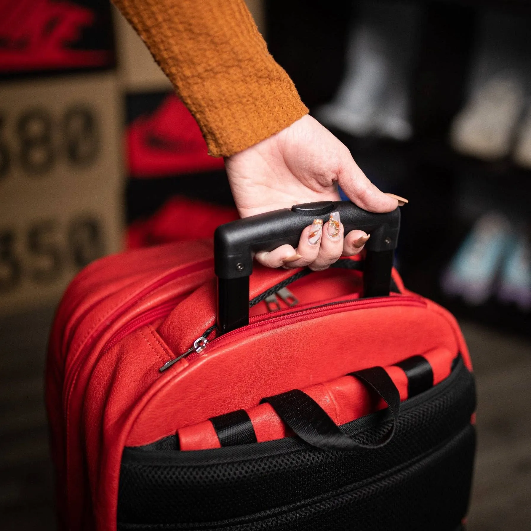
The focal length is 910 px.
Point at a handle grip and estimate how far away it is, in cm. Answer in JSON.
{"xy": [289, 232], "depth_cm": 77.8}
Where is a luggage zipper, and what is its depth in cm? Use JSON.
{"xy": [292, 314], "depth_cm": 79.7}
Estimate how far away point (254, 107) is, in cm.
79.9
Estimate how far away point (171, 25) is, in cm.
77.1
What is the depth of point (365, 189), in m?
0.809
